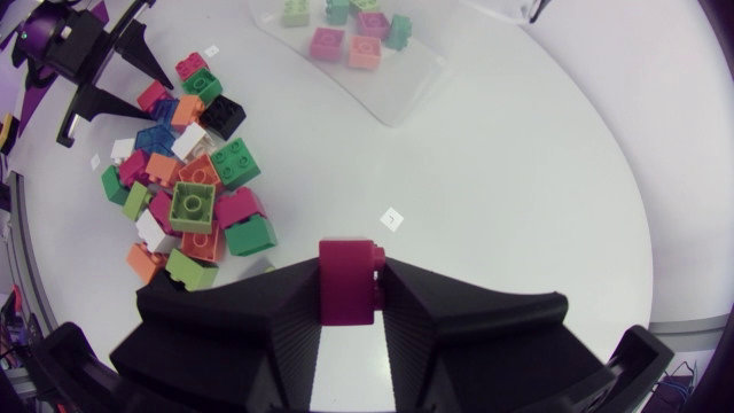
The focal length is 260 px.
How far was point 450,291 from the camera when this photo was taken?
0.06 metres

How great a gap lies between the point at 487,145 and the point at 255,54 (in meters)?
0.28

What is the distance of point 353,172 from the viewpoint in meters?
0.23

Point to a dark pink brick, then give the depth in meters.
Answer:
(348,285), 0.086 meters

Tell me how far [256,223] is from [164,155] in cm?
12.0

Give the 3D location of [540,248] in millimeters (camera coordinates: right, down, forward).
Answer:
(203, 61, 231)

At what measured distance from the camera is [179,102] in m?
0.19

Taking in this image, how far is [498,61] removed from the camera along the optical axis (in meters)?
0.30

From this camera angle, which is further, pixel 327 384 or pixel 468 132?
pixel 468 132

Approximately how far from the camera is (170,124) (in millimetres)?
190

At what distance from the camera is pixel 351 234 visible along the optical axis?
0.21 m

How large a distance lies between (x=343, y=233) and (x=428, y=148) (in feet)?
0.37

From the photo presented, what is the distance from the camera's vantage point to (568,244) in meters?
0.24

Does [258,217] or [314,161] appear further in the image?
[314,161]

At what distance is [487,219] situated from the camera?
0.757 ft

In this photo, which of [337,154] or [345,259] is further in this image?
[337,154]

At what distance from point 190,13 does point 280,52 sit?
0.20m

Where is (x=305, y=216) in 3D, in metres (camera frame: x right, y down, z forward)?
(-0.042, 0.019, 0.210)
